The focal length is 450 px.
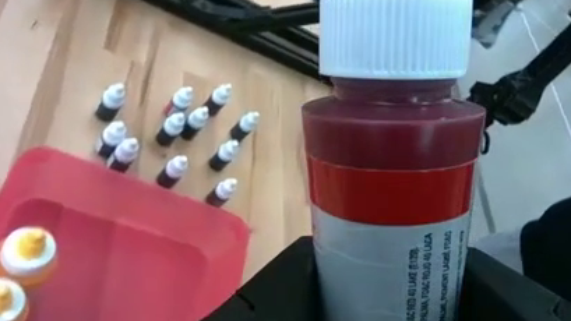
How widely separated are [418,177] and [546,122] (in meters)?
4.213

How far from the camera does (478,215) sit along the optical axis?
238.4 cm

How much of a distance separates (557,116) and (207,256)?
4.297 m

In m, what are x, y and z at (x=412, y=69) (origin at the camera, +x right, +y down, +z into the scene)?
(0.020, -0.015, 0.071)

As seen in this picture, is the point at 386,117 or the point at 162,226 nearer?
the point at 386,117

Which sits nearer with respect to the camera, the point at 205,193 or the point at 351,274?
the point at 351,274

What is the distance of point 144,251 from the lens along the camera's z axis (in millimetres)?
430

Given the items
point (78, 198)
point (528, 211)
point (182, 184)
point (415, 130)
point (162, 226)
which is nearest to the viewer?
point (415, 130)

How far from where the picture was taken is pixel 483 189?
100.47 inches

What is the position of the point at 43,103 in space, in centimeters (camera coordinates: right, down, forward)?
(-22.0, -5.1, 45.0)

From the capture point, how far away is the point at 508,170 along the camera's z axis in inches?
111.65

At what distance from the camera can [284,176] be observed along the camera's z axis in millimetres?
567

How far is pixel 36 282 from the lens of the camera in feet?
0.990

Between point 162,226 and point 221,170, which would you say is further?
point 221,170

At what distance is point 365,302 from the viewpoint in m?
0.080

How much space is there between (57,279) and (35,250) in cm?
10.4

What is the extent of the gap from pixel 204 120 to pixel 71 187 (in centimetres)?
14.8

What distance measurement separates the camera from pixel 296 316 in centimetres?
7.0

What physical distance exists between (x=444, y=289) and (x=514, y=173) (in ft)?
10.414

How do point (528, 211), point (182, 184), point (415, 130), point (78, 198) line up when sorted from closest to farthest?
point (415, 130)
point (78, 198)
point (182, 184)
point (528, 211)

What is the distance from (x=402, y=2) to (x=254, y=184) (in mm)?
472

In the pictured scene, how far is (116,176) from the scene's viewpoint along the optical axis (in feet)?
1.265

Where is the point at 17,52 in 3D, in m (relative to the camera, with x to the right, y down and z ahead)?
(-0.247, -0.100, 0.461)
